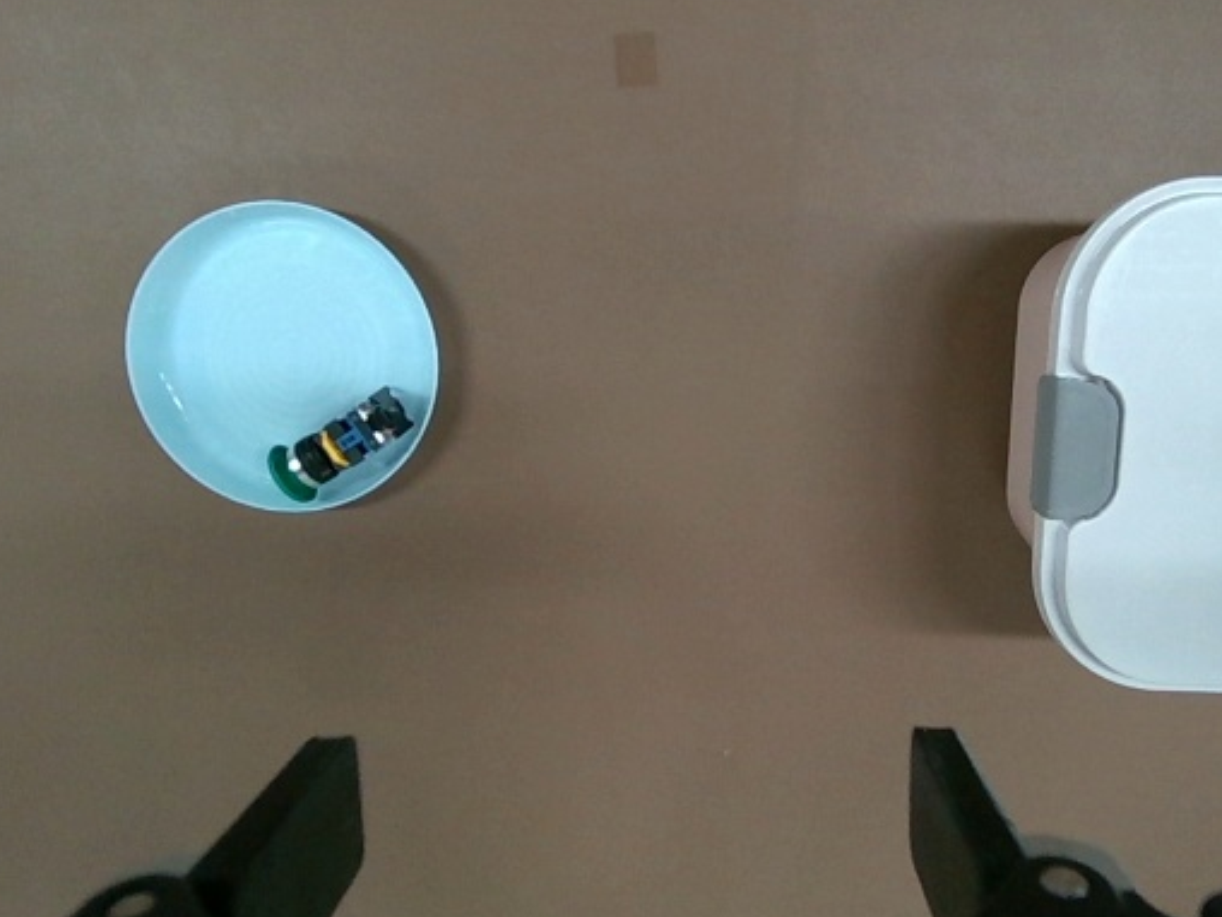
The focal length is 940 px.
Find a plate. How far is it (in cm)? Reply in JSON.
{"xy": [273, 314], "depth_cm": 56.0}
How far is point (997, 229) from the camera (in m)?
0.551
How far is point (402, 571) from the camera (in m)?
0.590
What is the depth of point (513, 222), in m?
0.553
